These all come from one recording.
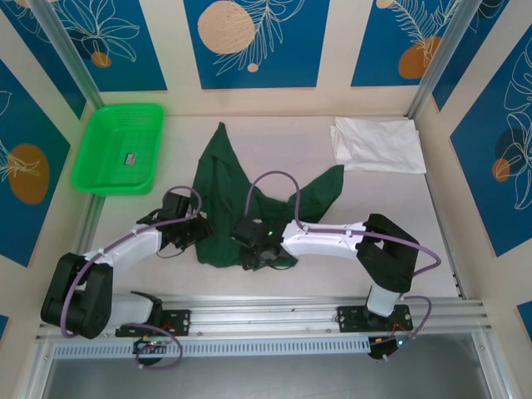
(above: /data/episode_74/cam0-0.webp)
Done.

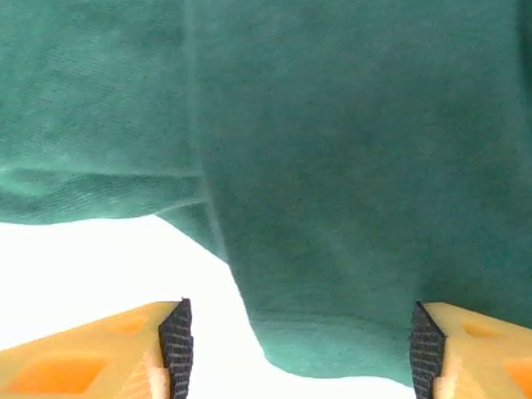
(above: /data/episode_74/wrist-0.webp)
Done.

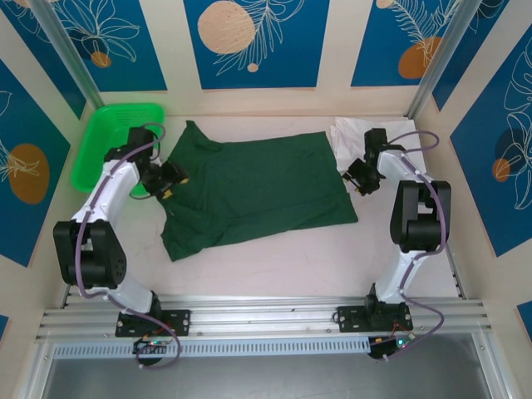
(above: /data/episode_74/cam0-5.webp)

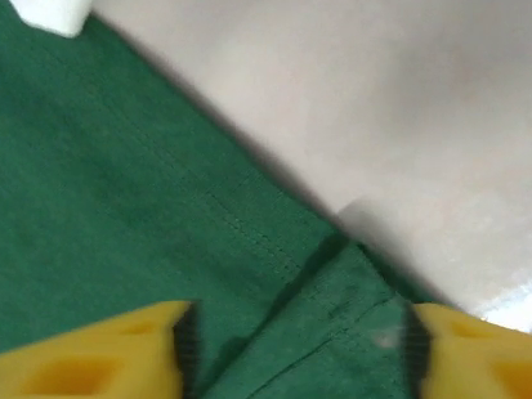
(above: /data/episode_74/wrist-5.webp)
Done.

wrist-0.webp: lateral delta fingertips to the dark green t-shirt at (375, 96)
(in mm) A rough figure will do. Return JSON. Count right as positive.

{"right_mm": 12}

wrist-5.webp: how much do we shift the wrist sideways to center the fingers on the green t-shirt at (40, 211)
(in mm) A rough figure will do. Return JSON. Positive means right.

{"right_mm": -86}

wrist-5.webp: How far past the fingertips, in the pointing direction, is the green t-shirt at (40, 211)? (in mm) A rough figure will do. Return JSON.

{"value_mm": 69}

